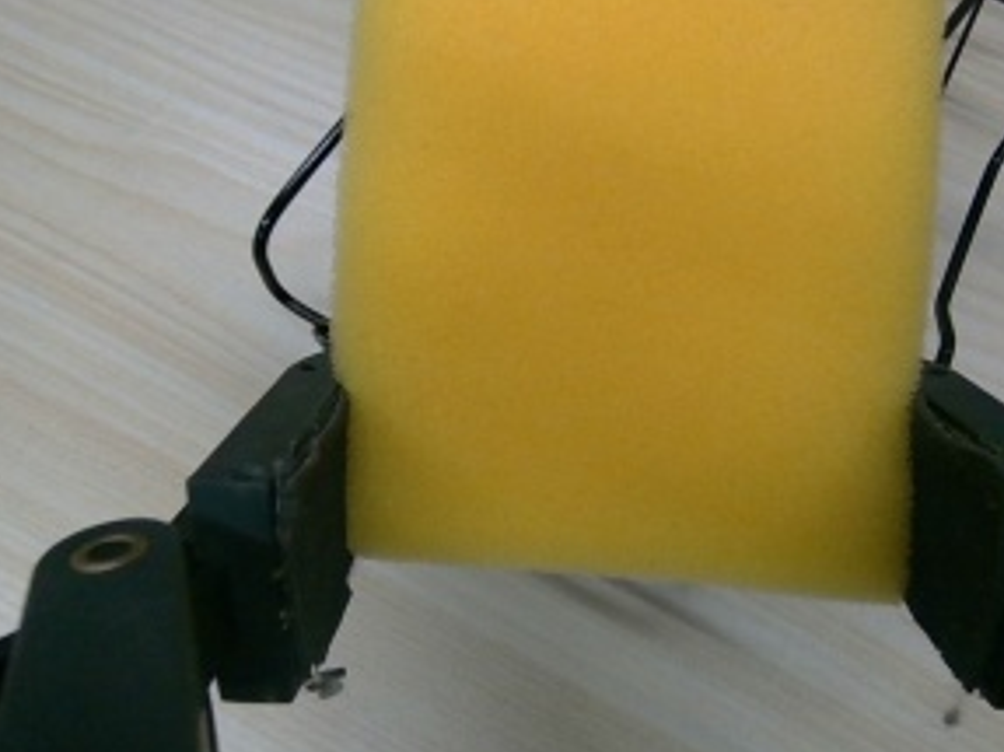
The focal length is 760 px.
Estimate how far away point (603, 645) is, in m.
0.19
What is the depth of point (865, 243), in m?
0.08
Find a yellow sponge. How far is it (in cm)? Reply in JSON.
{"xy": [641, 159], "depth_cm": 8.2}
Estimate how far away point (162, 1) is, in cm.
26.4
